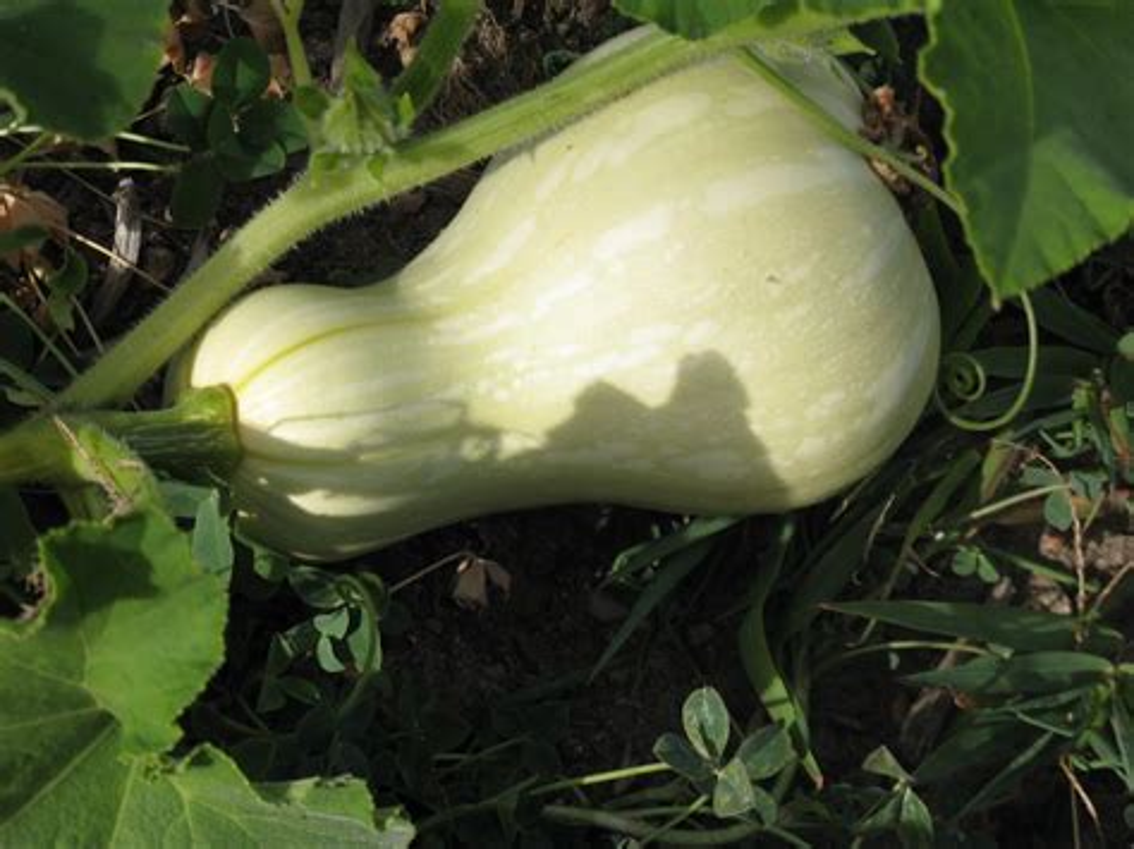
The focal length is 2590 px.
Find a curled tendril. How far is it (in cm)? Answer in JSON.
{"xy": [977, 381], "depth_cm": 87.3}
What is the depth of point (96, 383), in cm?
76.4
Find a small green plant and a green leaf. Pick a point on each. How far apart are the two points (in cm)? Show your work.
Small green plant: at (228, 130), depth ≈ 80.8 cm
Green leaf: at (977, 622), depth ≈ 82.1 cm
Gap across the image ≈ 28.2 cm
Depth gap = 82.1 - 80.8 = 1.3 cm
Straight-line distance = √(gap across the image² + depth gap²) = √(28.2² + 1.3²) = 28.2 cm
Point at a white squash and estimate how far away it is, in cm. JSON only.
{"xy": [601, 331], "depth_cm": 76.2}
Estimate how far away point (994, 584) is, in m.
0.89
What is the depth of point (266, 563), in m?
0.77
